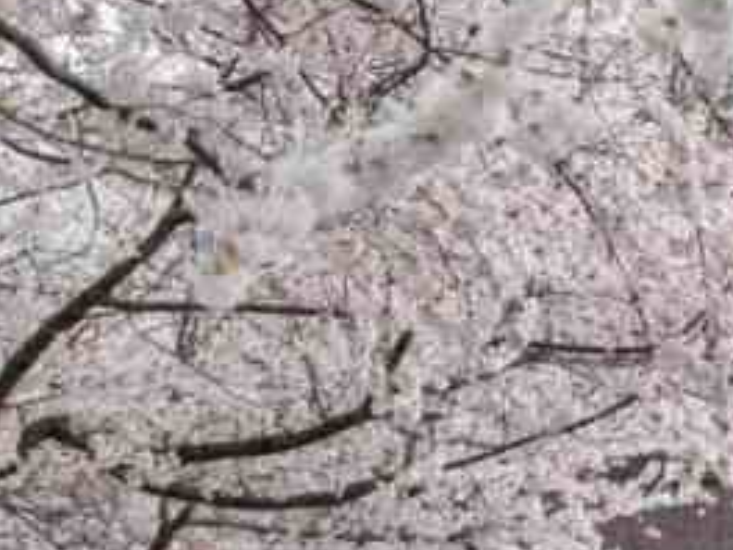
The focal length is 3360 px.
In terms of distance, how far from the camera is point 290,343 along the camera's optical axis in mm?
19363

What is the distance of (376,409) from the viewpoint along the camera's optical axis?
1501cm

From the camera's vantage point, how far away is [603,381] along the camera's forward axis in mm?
19818

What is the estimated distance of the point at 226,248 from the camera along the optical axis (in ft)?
24.8

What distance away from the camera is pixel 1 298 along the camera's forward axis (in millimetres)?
18138

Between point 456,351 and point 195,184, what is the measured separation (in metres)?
5.24

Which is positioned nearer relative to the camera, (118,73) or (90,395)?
(118,73)

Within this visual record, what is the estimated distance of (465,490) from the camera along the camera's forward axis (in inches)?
960

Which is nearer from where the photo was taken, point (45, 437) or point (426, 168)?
point (426, 168)

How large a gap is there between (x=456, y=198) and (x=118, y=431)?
335 cm

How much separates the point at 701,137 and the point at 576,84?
820 mm

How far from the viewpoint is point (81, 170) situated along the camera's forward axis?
1371 centimetres

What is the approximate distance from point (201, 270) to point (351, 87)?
4.94 metres

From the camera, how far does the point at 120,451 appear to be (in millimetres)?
15558

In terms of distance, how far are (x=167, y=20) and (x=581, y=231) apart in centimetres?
295

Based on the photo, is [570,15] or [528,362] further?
[528,362]

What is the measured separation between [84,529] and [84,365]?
5112 mm

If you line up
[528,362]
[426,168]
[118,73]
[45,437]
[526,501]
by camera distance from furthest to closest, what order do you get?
[526,501], [528,362], [45,437], [118,73], [426,168]

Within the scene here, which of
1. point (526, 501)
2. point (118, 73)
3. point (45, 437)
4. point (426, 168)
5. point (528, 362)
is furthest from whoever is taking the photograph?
point (526, 501)

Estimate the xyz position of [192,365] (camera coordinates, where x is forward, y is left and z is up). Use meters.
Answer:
(18.45, 0.95, -0.50)

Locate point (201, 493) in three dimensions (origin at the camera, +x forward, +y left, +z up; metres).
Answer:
(16.73, 0.82, -1.09)

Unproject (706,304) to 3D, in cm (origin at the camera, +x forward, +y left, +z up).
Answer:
(1373, -139, -12)

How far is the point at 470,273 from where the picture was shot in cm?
1420
